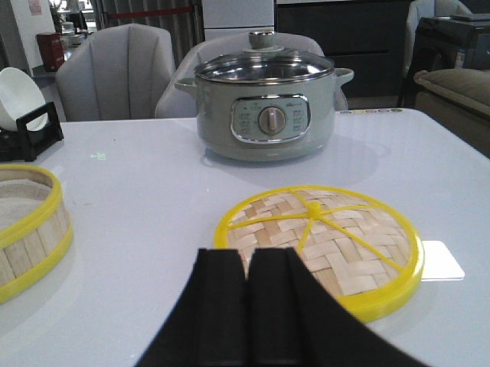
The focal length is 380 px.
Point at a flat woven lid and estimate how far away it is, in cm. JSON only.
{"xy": [325, 241], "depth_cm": 36.8}
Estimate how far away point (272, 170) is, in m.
0.605
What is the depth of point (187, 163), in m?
0.646
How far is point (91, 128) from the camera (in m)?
0.838
